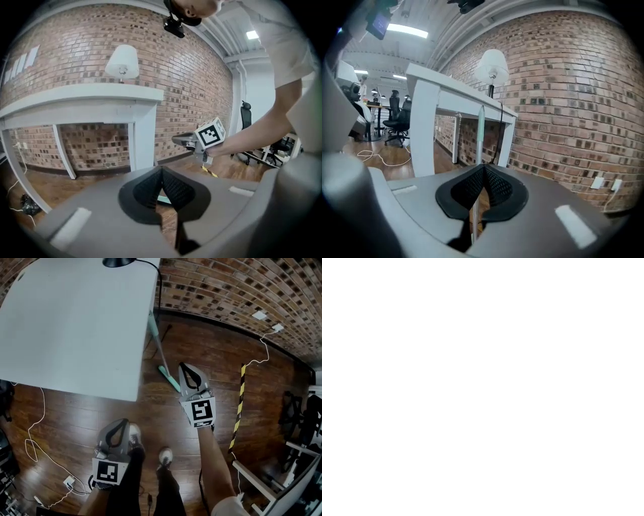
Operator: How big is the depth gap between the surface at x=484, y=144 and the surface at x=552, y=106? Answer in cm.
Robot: 34.8 centimeters.
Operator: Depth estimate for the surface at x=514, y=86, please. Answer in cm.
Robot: 57.4 centimeters.
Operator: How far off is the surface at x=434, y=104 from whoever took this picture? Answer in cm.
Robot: 14.0 centimeters.
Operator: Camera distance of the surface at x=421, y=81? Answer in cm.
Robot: 11.0 centimeters.
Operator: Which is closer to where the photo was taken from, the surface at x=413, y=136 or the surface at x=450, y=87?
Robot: The surface at x=413, y=136.
